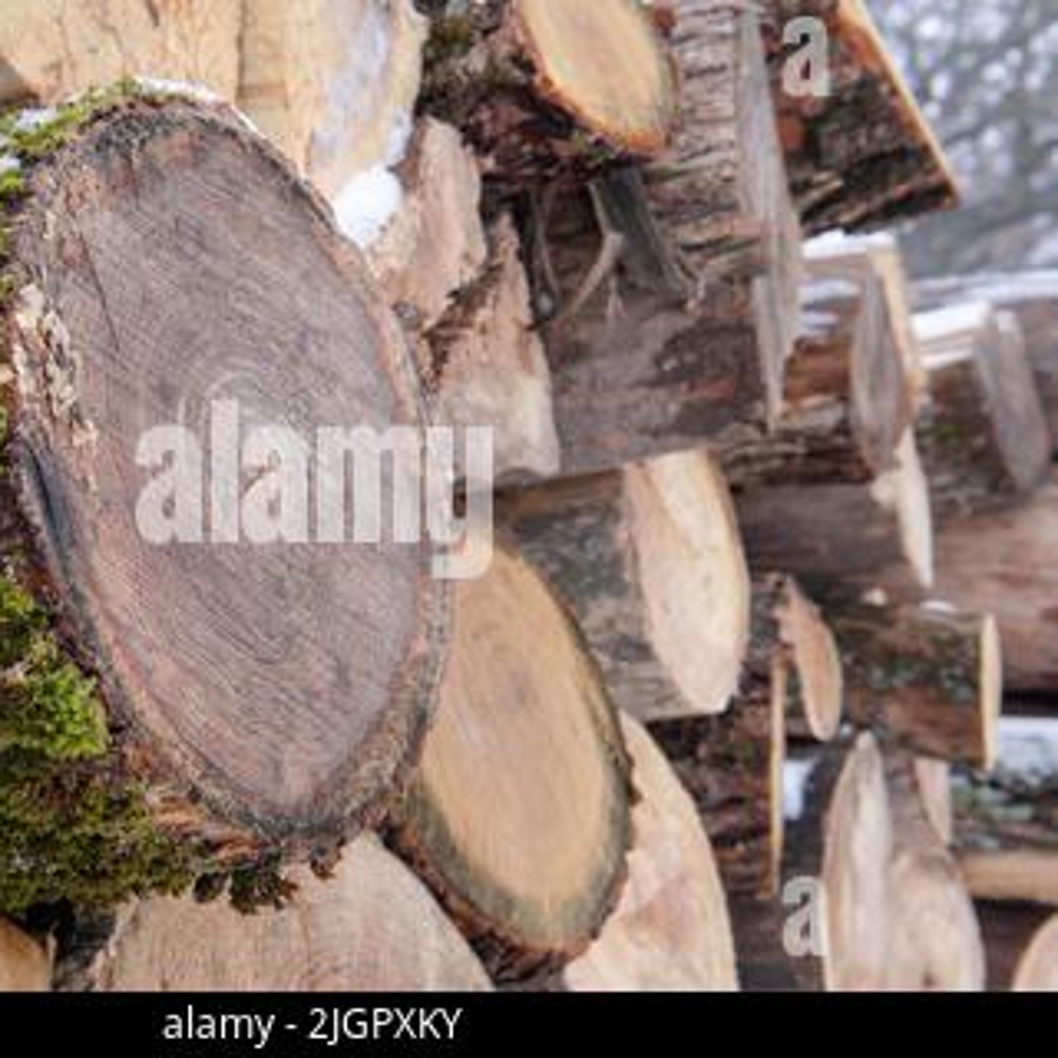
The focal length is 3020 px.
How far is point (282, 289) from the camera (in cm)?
132.5
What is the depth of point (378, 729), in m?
1.341
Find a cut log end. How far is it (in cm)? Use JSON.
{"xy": [190, 388], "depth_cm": 126.6}
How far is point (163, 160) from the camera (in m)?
1.269
